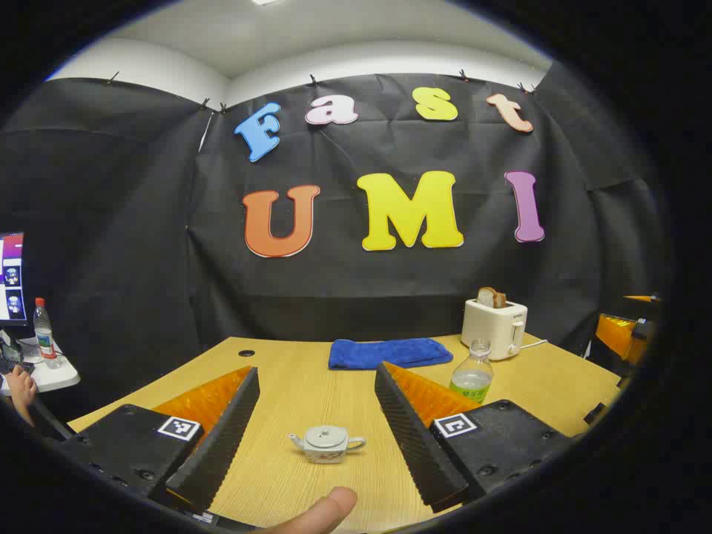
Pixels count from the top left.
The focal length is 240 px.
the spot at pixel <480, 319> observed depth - 21.9 inches
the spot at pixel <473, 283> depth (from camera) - 28.1 inches
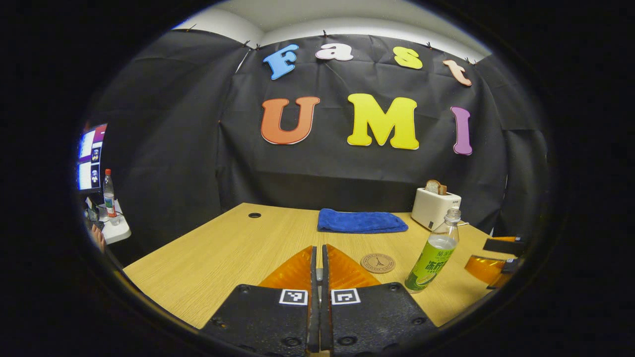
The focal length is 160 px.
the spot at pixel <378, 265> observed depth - 12.1 inches
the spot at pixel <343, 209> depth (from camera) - 27.2 inches
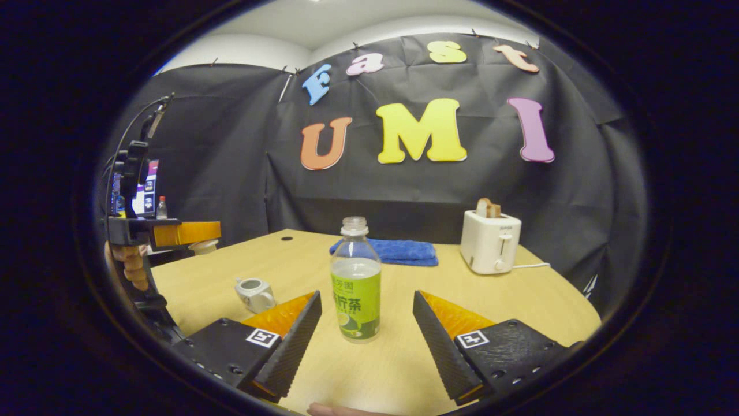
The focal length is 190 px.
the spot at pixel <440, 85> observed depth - 22.0 inches
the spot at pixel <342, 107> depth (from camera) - 31.4 inches
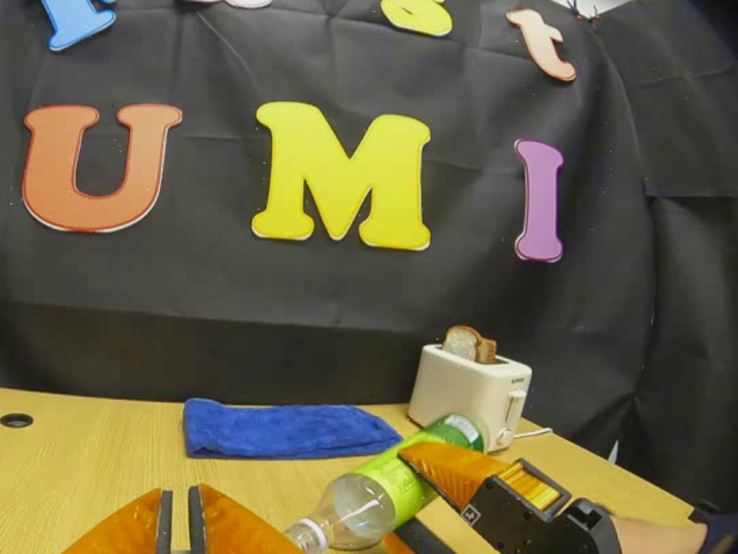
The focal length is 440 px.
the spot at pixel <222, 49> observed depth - 29.3 inches
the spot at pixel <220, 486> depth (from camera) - 16.9 inches
